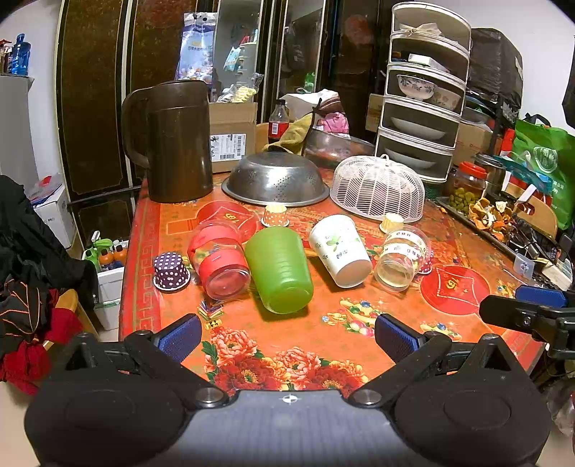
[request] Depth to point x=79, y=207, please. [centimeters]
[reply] 90
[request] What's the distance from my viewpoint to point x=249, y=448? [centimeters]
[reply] 4
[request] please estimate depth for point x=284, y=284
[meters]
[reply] 0.26
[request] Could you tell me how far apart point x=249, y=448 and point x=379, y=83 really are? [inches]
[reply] 61
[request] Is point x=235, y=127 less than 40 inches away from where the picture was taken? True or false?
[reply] True.
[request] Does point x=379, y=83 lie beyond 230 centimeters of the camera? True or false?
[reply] False.
